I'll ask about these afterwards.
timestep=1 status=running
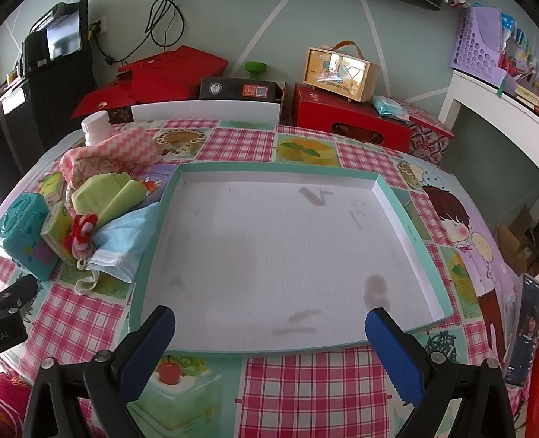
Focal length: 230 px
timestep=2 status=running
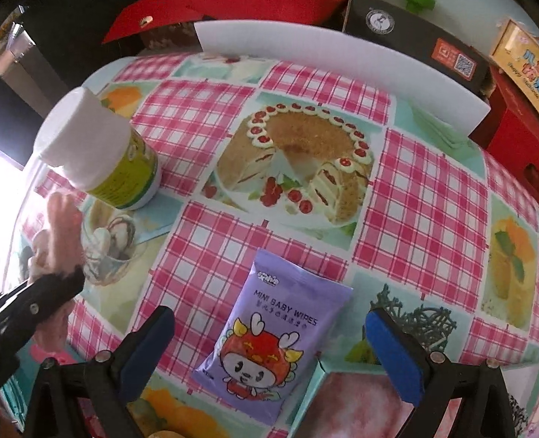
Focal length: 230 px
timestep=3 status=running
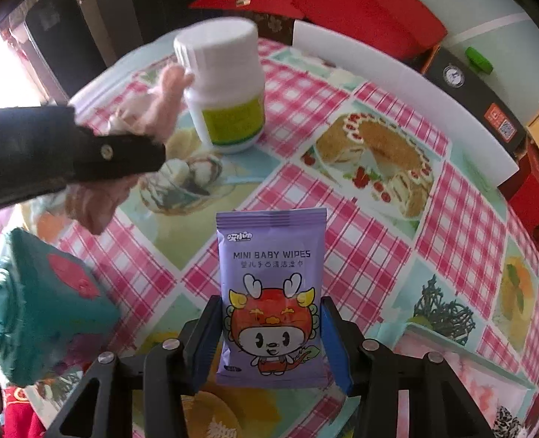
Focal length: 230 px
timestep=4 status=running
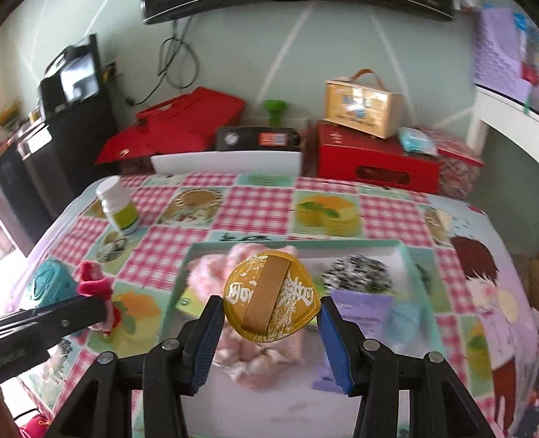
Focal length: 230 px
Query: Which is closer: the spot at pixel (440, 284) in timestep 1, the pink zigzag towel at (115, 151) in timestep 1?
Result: The spot at pixel (440, 284) in timestep 1 is nearer the lens.
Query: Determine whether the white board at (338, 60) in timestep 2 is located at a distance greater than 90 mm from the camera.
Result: yes
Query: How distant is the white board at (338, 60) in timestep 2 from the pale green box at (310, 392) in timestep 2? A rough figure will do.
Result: They're about 303 mm apart.
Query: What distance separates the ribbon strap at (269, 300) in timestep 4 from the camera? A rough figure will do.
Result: That's 105 mm.
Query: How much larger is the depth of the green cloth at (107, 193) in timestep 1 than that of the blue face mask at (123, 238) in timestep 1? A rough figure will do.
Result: By about 71 mm.
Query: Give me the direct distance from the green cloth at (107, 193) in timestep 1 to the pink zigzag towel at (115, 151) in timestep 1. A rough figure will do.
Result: Around 78 mm, point to point.
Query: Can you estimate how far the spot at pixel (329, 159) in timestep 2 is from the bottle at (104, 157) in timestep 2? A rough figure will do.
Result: Estimated: 150 mm.
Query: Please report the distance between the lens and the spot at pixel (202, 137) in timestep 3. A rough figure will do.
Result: That's 166 mm.
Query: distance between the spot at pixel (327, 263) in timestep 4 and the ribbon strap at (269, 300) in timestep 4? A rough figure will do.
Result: I'd say 194 mm.
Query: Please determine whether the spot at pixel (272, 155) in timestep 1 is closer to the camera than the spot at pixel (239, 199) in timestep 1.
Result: no
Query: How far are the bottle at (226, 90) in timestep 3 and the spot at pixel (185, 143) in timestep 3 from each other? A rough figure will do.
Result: 81 mm
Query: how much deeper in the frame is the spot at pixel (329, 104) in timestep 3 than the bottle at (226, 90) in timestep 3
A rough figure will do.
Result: About 84 mm.
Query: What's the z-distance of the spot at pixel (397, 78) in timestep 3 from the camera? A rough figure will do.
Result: Depth: 232 mm.
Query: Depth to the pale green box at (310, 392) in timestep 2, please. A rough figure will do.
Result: Maybe 89 mm.
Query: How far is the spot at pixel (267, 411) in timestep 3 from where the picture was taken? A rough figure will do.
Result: It's roughly 104 mm from the lens.
